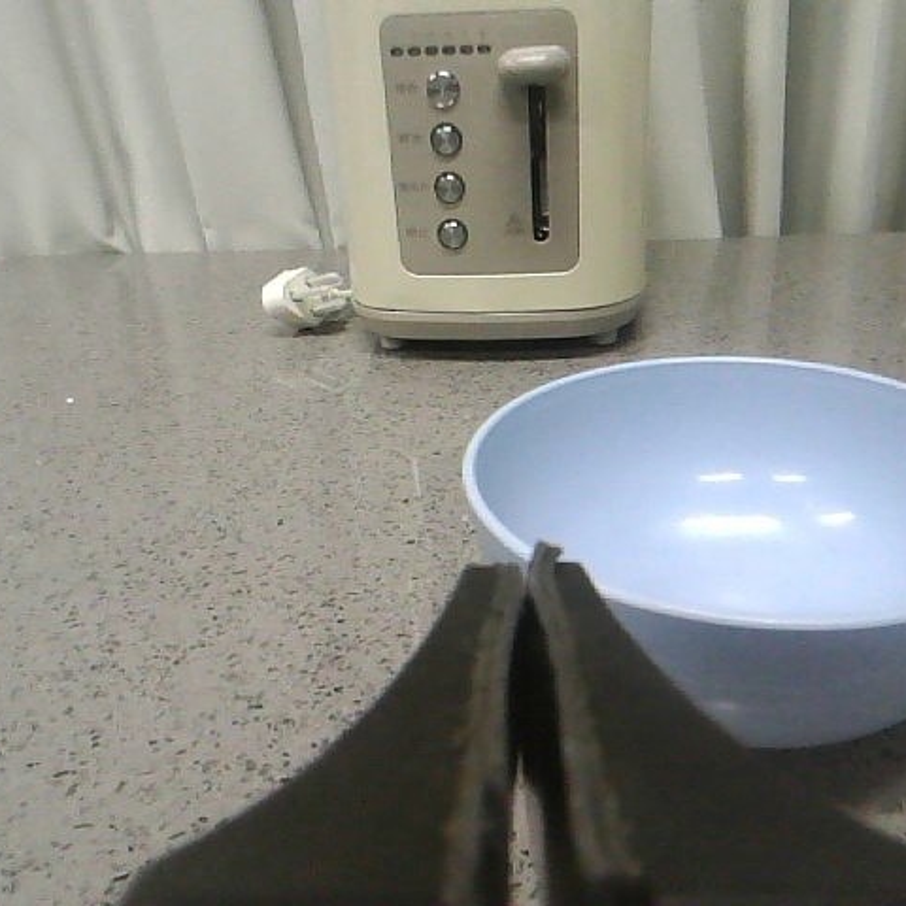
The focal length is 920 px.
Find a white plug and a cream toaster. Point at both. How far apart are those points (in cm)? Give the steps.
White plug: at (304, 297), depth ≈ 48.8 cm
Cream toaster: at (491, 170), depth ≈ 41.0 cm
Gap in the image plane ≈ 11.1 cm
Depth gap = 48.8 - 41.0 = 7.8 cm
Distance = √(gap in the image plane² + depth gap²) = √(11.1² + 7.8²) = 13.6 cm
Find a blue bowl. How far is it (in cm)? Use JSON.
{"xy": [765, 527], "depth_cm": 27.8}
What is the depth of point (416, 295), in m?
0.437
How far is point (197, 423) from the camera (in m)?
0.398
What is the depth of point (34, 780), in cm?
21.2
